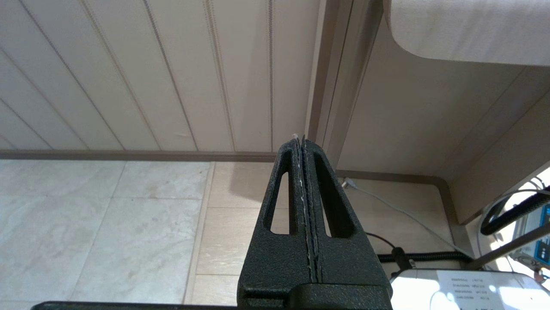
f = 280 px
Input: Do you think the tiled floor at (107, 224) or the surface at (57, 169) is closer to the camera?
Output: the tiled floor at (107, 224)
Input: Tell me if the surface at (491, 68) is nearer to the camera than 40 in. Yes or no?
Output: yes
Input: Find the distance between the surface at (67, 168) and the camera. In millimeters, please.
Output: 947 mm
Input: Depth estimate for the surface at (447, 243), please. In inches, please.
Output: 30.3 in
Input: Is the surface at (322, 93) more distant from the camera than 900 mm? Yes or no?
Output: no
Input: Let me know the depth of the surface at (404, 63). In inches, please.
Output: 22.6 in
